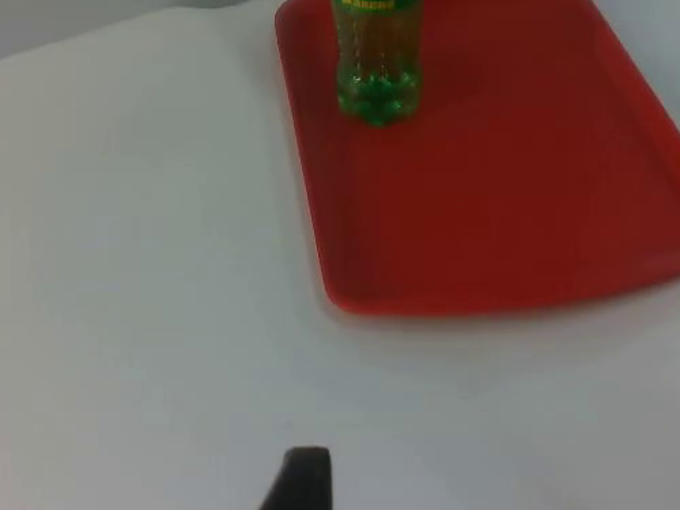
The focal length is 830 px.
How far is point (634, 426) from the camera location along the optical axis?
1.463 feet

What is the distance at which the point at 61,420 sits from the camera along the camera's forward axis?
0.466 metres

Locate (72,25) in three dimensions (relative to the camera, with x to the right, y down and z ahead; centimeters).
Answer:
(-23.0, -19.7, 72.1)

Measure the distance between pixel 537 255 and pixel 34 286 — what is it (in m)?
0.321

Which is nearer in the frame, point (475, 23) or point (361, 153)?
point (361, 153)

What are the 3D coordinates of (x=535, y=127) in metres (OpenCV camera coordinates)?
(0.141, -0.092, 0.609)

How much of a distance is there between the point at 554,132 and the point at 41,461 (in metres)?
0.403

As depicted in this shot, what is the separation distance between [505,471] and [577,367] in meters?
0.079

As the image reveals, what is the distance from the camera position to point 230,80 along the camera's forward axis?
0.673 meters

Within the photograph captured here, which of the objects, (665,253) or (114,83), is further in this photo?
(114,83)

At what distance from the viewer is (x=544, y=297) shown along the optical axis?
0.488m

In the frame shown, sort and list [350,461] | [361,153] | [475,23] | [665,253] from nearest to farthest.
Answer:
[350,461], [665,253], [361,153], [475,23]

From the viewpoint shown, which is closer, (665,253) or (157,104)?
(665,253)

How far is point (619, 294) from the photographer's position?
19.87 inches

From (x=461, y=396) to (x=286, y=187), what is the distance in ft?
0.672

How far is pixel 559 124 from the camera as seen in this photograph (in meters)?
0.610

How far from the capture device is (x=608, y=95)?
628 mm

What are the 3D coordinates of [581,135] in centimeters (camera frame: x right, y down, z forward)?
(17.1, -8.5, 60.1)

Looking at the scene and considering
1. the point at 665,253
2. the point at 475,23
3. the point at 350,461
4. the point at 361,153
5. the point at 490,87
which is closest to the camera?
the point at 350,461

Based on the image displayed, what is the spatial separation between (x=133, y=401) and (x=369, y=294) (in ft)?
0.503

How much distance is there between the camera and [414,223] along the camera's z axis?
0.551 meters

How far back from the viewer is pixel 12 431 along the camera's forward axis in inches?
18.23

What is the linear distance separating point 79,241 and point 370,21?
243 mm
